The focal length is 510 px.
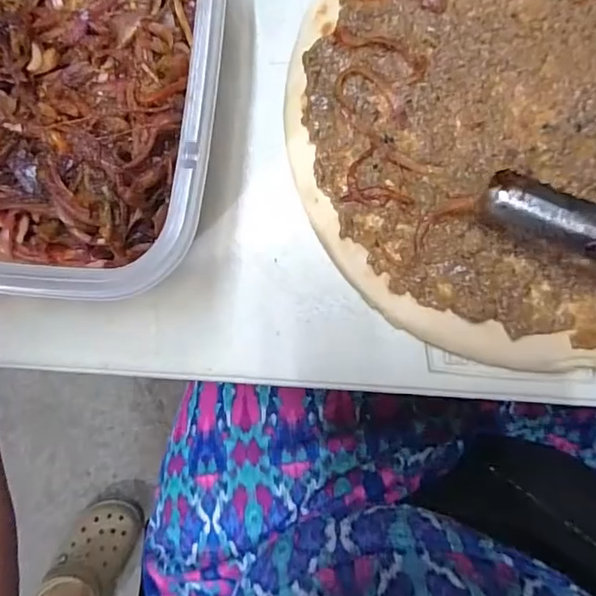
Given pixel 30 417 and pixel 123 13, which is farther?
pixel 30 417

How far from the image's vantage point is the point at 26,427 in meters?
0.971

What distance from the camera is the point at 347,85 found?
241 mm

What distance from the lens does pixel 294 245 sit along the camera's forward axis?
0.824ft

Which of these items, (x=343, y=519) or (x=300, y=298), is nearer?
(x=300, y=298)

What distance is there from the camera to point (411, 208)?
0.244 meters

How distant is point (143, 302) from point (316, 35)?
0.526 ft

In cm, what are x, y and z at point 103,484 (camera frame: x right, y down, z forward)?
(-36.2, 33.9, 96.5)

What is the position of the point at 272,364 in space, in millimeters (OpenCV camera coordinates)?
(-13, 31, 252)

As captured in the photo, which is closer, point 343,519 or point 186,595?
point 343,519

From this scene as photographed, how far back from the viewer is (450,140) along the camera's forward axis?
246 millimetres

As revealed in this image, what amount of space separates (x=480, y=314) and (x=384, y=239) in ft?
0.179

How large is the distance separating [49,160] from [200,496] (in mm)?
302

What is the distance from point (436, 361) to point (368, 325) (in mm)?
35

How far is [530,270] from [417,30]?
0.128 meters

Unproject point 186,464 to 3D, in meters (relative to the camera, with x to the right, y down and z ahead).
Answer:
(-0.094, 0.134, 0.432)

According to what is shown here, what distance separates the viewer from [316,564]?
1.105 ft

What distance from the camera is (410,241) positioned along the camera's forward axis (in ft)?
0.802

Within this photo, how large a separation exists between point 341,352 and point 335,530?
15.4cm

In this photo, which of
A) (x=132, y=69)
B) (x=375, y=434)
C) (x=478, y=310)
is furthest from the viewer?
(x=375, y=434)

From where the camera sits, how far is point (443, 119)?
0.245 metres

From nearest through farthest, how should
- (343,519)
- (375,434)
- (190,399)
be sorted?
(343,519), (375,434), (190,399)

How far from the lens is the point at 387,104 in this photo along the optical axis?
242 millimetres
